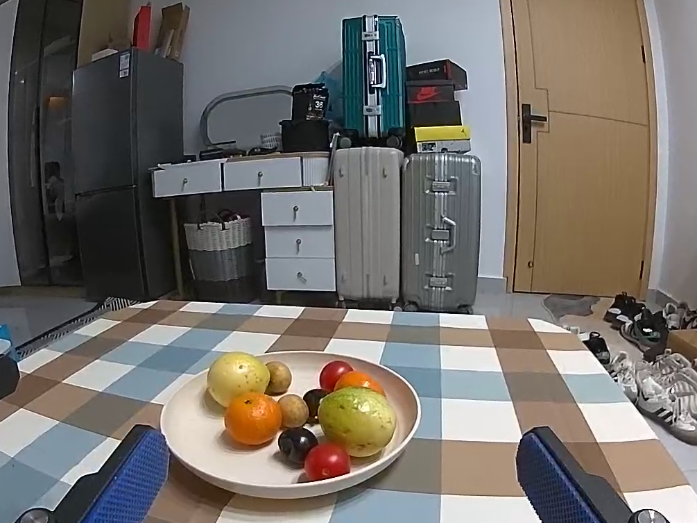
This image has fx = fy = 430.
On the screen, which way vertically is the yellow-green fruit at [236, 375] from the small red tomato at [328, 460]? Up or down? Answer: up
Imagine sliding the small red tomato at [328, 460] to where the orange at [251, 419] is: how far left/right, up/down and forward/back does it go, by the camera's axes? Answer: 4.9 centimeters left, 1.5 centimeters up, 3.1 centimeters forward
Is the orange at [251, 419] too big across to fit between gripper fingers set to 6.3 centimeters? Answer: nope
